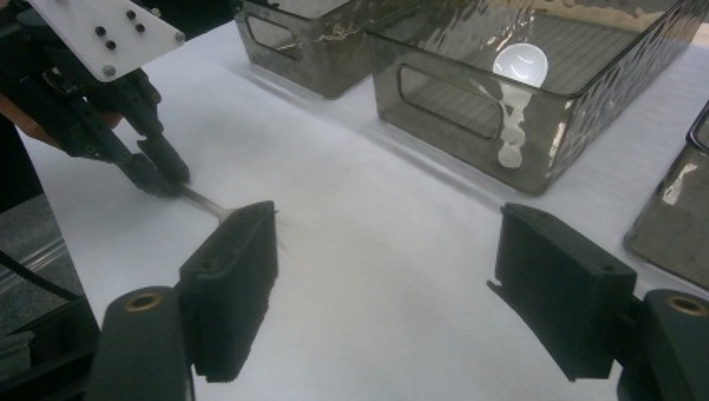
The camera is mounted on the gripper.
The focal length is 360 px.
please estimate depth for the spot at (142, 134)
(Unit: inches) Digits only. 10.8
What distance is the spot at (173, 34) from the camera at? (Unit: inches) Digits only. 8.2
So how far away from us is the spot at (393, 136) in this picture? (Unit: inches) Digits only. 11.7
